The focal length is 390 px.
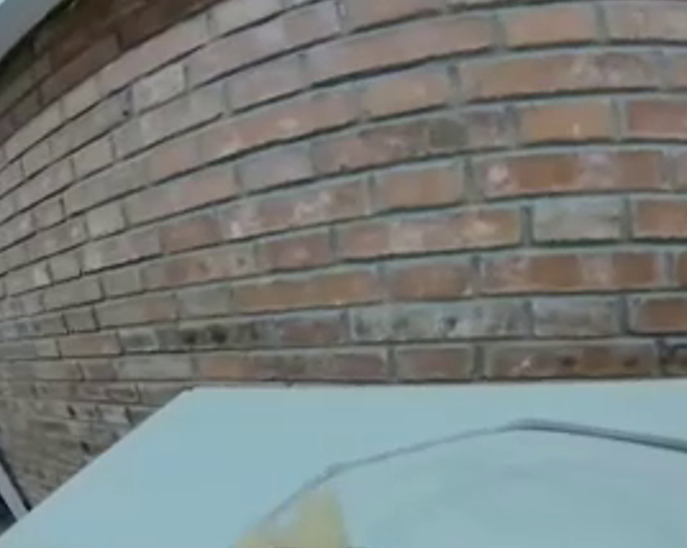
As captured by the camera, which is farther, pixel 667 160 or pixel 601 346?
pixel 601 346

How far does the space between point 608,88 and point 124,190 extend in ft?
2.314

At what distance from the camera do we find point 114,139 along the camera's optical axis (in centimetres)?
60.0

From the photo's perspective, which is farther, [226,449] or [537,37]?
[537,37]

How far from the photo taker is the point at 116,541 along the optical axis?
0.761 ft

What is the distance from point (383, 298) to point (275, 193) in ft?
0.676

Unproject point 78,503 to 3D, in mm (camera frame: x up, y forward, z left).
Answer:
(-207, 278, 254)

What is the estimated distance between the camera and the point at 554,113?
1.367 ft

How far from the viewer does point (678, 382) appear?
0.325 meters

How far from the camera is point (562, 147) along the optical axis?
421mm

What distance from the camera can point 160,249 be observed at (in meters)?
0.614

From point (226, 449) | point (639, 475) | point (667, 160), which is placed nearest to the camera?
point (639, 475)

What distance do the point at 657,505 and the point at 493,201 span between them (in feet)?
1.170

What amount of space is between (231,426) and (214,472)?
3.17 inches

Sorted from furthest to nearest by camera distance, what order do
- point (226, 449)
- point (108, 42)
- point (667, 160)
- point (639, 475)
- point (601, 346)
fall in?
point (108, 42) → point (601, 346) → point (667, 160) → point (226, 449) → point (639, 475)

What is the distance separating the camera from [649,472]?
221 mm

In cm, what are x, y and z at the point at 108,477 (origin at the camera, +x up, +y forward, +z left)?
(-19.7, 31.6, 23.9)

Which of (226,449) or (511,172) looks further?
(511,172)

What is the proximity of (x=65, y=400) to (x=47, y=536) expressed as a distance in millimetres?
729

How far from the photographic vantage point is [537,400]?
0.351 meters

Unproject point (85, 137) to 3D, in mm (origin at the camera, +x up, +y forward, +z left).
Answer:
(262, 618, 451)

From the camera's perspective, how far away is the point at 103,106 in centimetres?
59.3

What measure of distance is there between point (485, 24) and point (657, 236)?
0.316 metres
